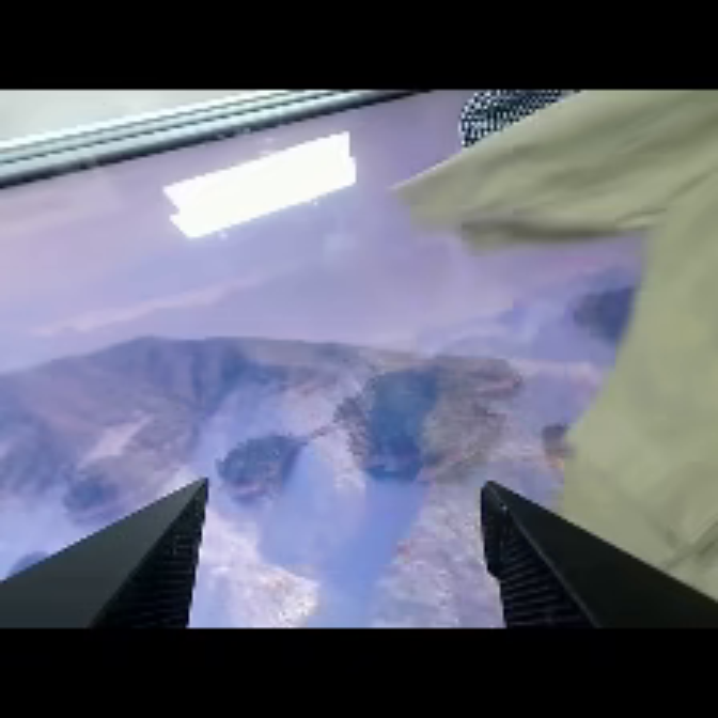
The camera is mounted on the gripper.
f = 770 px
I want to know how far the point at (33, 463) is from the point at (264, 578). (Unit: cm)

Approximately 16.6 centimetres.

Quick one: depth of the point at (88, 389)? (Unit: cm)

Somewhere near 53.7 centimetres.

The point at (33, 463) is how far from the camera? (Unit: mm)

495 millimetres from the camera.

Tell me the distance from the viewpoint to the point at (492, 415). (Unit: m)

I'd estimate 0.580 metres.

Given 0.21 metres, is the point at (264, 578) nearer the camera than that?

No.

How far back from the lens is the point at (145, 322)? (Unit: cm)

It's 58.6 centimetres away.

